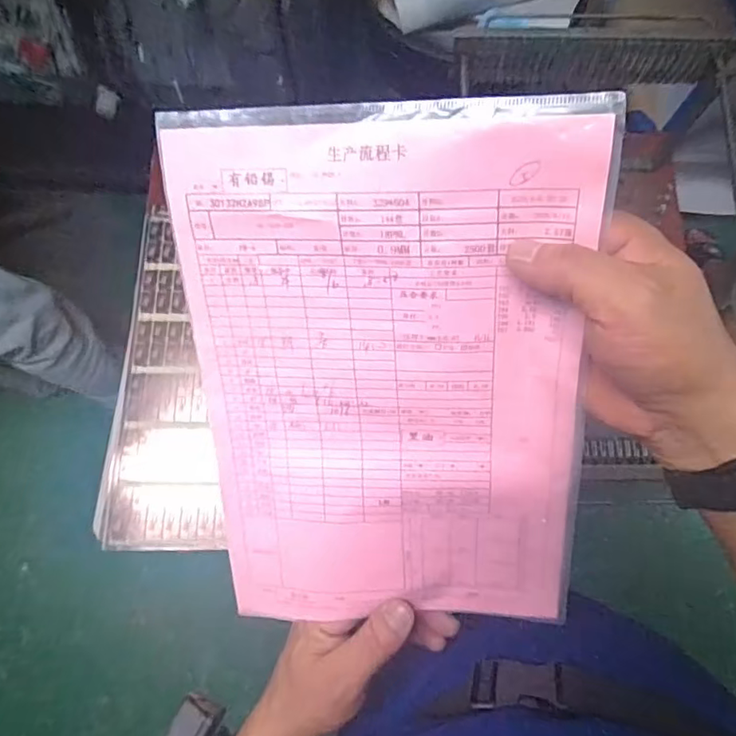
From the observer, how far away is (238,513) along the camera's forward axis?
346mm

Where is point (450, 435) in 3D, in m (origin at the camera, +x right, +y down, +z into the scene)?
(0.049, 0.040, 0.308)

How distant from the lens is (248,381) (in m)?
0.313

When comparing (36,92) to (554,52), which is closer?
(554,52)

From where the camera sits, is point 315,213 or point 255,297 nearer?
point 315,213

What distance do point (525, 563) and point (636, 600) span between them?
15.3 cm

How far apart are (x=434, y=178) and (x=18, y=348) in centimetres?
98.0

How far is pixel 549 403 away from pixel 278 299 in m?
0.157

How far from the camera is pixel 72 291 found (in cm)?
156.9

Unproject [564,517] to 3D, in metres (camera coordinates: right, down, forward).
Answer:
(0.118, 0.090, 0.313)

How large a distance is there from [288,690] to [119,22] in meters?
0.886

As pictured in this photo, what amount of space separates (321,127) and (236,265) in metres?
0.084

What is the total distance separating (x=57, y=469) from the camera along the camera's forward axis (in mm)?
1396

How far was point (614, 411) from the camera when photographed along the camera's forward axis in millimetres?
258

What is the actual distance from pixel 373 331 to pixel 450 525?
0.134 m

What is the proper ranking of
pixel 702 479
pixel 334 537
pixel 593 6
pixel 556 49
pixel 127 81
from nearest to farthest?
pixel 702 479 < pixel 334 537 < pixel 556 49 < pixel 127 81 < pixel 593 6

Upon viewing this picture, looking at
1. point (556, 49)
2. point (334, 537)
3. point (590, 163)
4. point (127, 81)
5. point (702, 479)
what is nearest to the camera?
point (590, 163)

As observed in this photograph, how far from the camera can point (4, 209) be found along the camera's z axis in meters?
1.346

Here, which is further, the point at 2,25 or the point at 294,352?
the point at 2,25

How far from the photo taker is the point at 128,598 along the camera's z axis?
1.382m

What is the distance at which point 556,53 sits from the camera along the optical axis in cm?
74.0

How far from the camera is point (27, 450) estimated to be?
4.607 feet

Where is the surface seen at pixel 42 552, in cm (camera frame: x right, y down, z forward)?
(-81.1, 46.1, 141.1)
